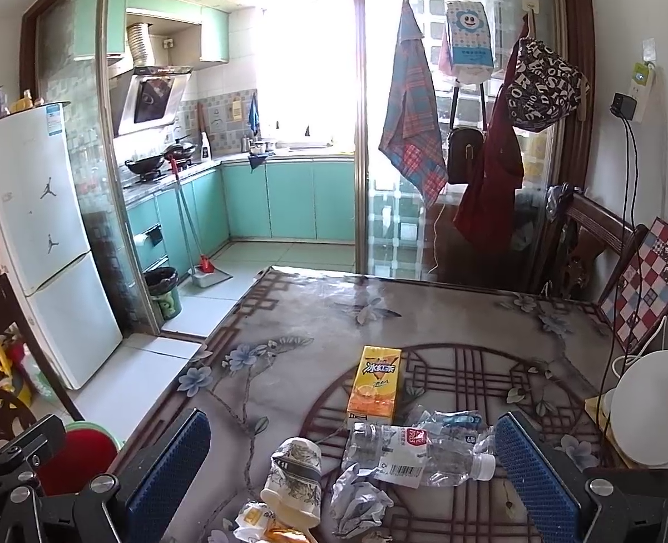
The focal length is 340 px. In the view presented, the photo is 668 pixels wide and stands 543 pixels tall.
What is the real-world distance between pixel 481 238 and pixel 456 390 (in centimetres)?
77.3

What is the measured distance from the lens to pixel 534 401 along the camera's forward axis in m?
0.417

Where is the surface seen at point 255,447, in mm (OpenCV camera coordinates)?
(-101, 218, 383)

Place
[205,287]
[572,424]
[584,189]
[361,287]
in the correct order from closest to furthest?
[572,424] < [361,287] < [584,189] < [205,287]

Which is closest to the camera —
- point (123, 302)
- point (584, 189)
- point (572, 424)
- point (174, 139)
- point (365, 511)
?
point (365, 511)

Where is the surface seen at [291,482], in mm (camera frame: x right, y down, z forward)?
(-46, 215, 304)

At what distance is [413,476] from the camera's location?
30.8 centimetres

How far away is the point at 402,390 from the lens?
46.2 centimetres

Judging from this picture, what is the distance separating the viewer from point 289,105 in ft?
9.577

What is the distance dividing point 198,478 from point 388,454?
232 mm

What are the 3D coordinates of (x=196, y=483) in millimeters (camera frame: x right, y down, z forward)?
(-169, 246, 329)

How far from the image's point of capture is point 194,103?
2982 mm

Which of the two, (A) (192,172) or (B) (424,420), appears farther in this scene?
(A) (192,172)

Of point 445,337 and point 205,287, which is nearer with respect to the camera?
point 445,337

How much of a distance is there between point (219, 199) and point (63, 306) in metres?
1.691

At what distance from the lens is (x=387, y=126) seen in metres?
1.042

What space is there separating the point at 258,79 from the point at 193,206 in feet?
4.719

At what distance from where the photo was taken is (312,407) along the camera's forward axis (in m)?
0.442

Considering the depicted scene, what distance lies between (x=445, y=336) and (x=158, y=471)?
0.557 metres

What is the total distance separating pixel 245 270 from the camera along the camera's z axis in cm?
251.0

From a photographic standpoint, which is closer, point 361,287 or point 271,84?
point 361,287

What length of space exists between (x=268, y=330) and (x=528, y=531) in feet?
1.698

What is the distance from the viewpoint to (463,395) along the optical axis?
0.443 metres
